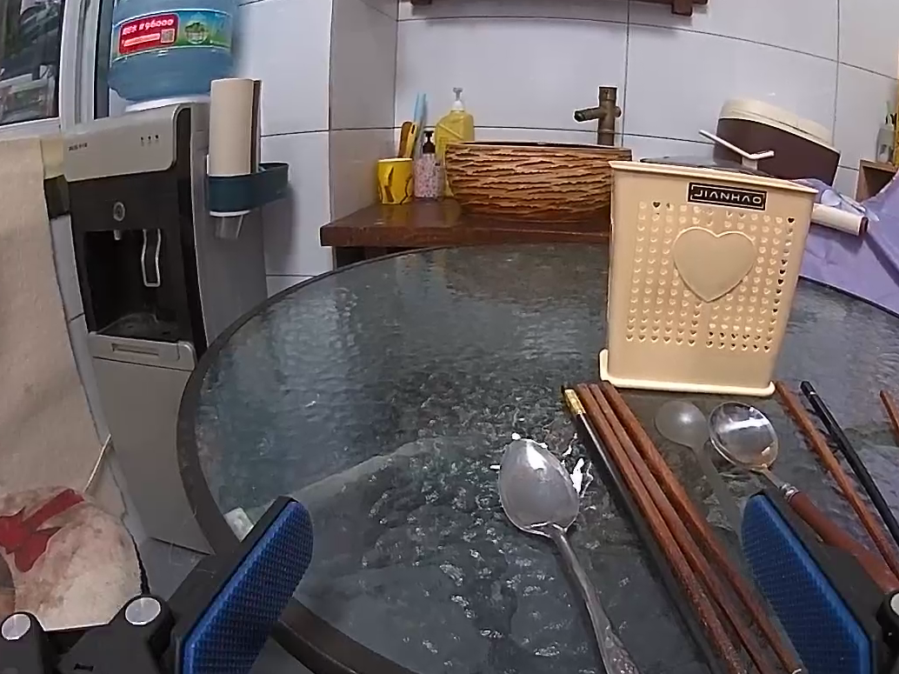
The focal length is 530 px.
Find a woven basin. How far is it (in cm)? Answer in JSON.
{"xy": [503, 180], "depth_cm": 93.0}
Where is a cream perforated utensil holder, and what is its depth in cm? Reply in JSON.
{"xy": [706, 246], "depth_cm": 33.2}
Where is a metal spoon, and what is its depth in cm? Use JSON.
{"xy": [537, 494], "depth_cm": 24.2}
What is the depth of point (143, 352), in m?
0.811
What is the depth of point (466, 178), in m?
0.967
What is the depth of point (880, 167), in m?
1.136
